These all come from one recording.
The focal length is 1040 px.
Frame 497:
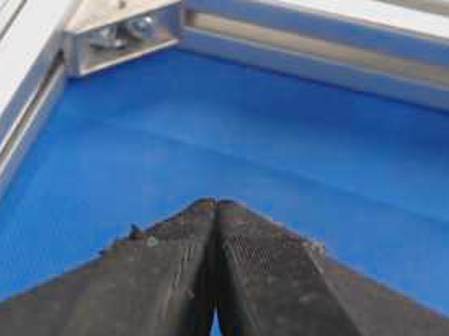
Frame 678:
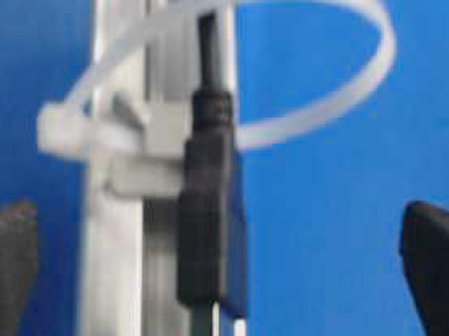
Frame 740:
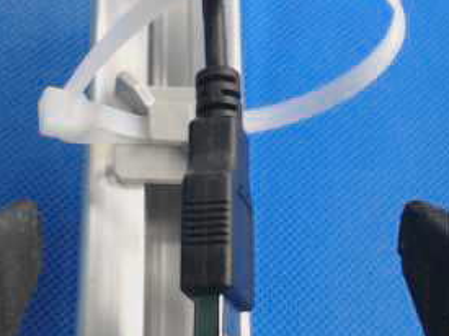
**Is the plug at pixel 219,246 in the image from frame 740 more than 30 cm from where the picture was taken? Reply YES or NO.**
NO

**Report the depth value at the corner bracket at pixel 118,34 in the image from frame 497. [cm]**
33.4 cm

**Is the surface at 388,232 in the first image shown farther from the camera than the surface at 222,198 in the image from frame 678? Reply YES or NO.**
YES

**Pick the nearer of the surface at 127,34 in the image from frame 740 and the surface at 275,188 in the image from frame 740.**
the surface at 127,34 in the image from frame 740

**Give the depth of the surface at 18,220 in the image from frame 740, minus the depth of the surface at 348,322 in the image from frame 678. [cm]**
-7.2 cm

